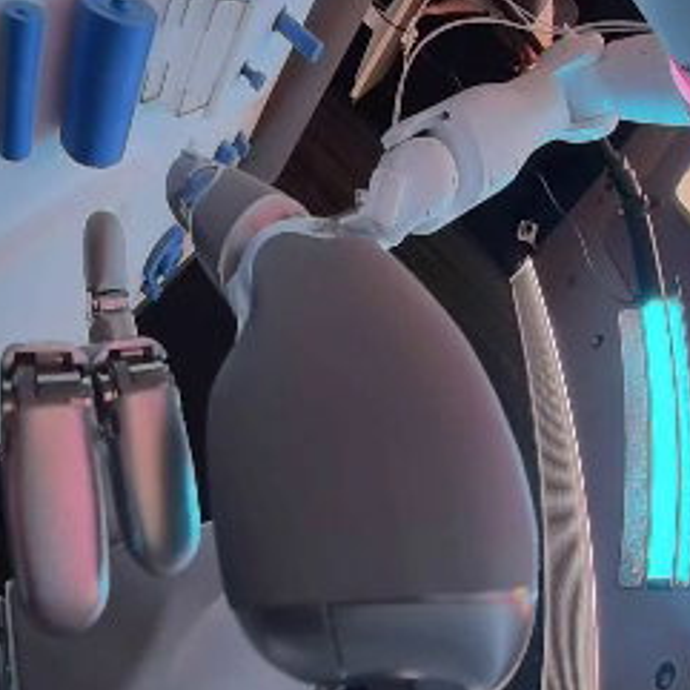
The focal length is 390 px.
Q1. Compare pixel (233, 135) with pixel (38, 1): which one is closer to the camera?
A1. pixel (38, 1)

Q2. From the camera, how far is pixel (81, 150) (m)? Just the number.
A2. 0.124

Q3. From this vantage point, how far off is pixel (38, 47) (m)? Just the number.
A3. 0.079

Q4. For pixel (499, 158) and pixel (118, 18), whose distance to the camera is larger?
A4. pixel (499, 158)

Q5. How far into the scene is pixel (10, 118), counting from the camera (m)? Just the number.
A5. 0.086

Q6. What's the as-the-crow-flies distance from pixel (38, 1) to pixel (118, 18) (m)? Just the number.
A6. 0.030

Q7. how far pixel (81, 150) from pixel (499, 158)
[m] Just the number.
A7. 0.441

